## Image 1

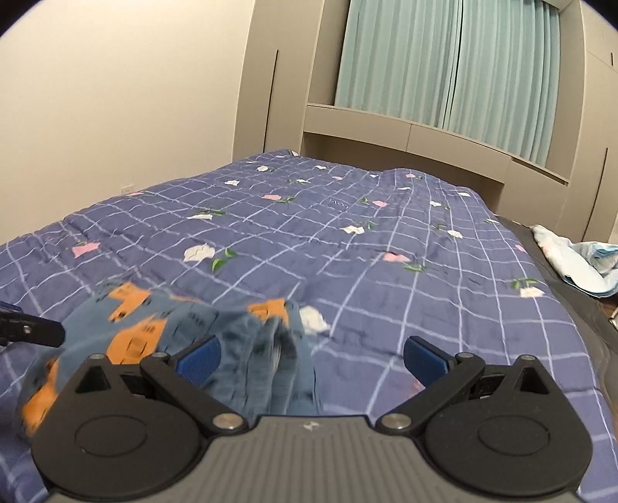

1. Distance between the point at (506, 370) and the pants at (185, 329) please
19.0 cm
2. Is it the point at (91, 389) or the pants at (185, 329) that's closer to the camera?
the point at (91, 389)
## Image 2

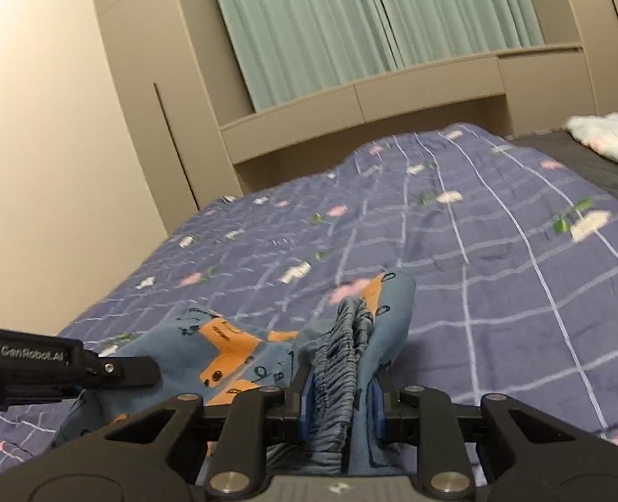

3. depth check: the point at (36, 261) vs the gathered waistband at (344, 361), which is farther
the point at (36, 261)
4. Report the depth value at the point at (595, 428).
13.0 cm
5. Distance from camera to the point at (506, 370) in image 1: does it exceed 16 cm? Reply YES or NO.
NO
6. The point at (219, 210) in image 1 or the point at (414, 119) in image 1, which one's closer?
the point at (219, 210) in image 1
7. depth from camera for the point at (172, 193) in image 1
60.5 cm
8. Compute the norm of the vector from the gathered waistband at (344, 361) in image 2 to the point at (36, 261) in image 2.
162.0 cm
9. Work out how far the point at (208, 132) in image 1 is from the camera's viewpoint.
169.4 cm
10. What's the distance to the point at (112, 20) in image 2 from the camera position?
167.3 cm
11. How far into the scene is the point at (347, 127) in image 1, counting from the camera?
168.8 cm
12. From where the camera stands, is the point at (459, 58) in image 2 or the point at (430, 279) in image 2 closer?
the point at (430, 279) in image 2
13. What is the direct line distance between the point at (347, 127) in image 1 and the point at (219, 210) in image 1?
145.5 cm
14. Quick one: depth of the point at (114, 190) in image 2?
176.8 cm
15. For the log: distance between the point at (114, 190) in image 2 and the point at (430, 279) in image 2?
186.7 cm
